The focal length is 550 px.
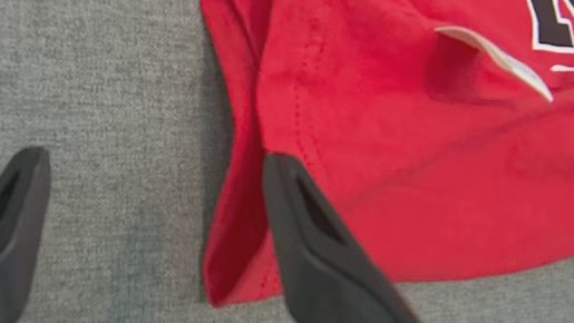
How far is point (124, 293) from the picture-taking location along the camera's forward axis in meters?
0.130

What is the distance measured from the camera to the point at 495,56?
0.631ft

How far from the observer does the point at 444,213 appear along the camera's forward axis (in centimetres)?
20.2

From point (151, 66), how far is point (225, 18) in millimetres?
27

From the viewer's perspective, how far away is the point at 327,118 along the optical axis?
17.4cm

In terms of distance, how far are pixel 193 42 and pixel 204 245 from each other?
0.055 m

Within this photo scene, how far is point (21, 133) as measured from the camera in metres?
0.116

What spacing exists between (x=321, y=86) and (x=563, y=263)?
12.8 centimetres

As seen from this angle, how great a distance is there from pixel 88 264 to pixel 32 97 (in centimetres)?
4.2

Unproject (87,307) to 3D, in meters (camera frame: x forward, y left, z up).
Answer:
(0.124, 0.047, -0.035)

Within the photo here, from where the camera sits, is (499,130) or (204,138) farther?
(499,130)

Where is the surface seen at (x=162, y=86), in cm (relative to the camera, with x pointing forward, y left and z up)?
(13.9, 3.2, 2.0)

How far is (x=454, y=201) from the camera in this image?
0.206 metres

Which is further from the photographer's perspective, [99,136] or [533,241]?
[533,241]

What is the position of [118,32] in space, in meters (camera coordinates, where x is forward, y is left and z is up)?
(0.133, 0.042, 0.033)

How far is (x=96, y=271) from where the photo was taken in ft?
0.412

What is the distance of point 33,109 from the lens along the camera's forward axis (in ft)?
0.387

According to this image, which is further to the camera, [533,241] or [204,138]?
[533,241]

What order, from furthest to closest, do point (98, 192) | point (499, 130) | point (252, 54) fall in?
1. point (499, 130)
2. point (252, 54)
3. point (98, 192)

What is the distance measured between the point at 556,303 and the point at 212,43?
16.7 centimetres

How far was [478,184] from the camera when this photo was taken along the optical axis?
0.698 feet

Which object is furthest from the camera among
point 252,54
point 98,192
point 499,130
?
point 499,130

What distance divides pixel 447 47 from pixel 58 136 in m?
0.125
